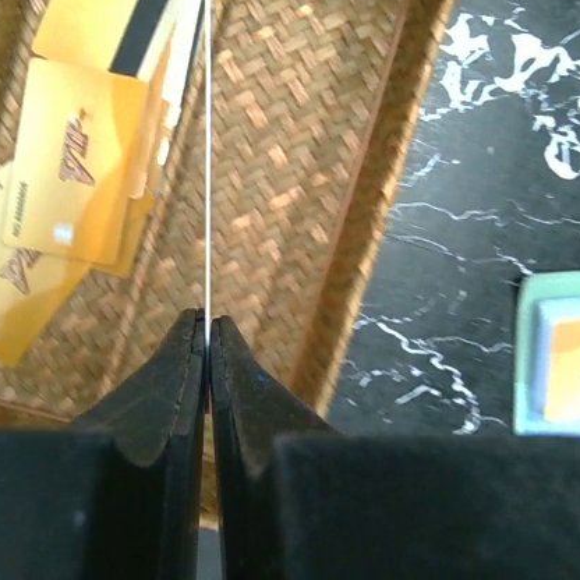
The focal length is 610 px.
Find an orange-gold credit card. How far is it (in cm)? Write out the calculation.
Position in the image: (81, 102)
Edges: (55, 254), (90, 69)
Apparent span = √((90 - 55)² + (254 - 69)²) = 188 px
True span ≈ 8.5 cm
Distance = focal length · true span / apparent span = 610 · 8.5 / 188 = 27.6 cm
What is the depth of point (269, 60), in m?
0.278
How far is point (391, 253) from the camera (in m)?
0.296
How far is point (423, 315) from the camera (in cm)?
30.2
